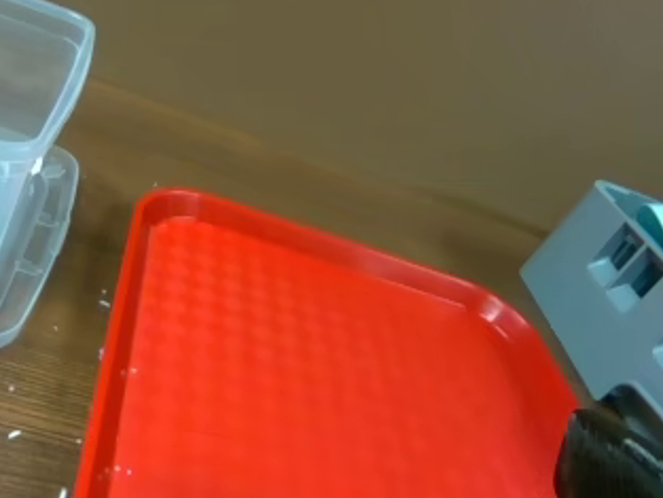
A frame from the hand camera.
what is distance of the spot at <486, 454> to the camera
[A] 16in
[B] 8in
[C] 4in
[A]
How far from the spot at <331, 185> is the spot at <585, 405>?
[A] 6in
[B] 10in
[C] 19in
[B]
Of the two, the spot at <422, 467> and the spot at <517, 393>, which is closest to the camera?
[A] the spot at <422, 467>
[B] the spot at <517, 393>
[A]
Camera-to-spot at <594, 128> range?
[A] 13in
[B] 27in
[B]
How far is the spot at <456, 155> to the spot at <486, 454>?
[A] 24in
[B] 13in
[C] 44in
[B]
Give me the range from the camera to the spot at <585, 405>.
[A] 20in
[B] 33in
[A]
Estimate the distance between the camera and the spot at <456, 155>.
[A] 26in
[B] 41in
[A]
Kindly provide the distance between the spot at <422, 467> and the spot at <594, 128>.
[A] 10in
[B] 29in
[C] 17in
[C]
